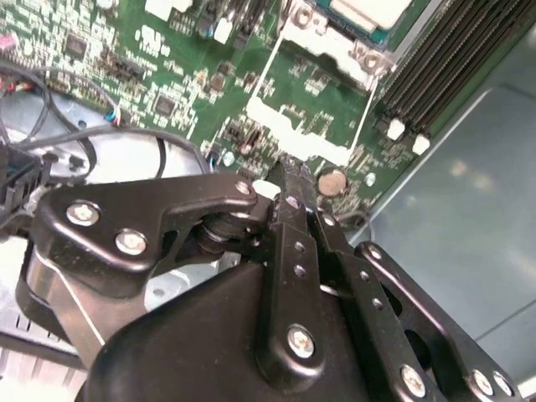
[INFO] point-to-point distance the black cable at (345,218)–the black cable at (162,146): 5.6 inches
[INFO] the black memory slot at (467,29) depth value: 7.2 inches
